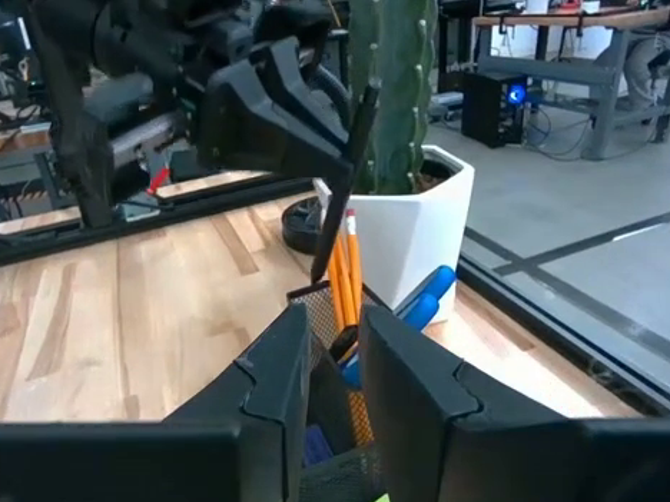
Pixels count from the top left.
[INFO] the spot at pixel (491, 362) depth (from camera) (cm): 39.7
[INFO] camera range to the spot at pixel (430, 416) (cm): 7.0
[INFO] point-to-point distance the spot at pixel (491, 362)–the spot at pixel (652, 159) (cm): 327.6
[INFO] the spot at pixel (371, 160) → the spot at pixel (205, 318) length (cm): 23.5
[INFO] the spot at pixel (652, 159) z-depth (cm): 303.2
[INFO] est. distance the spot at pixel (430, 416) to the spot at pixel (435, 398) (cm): 0.4
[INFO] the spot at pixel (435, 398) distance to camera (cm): 6.7
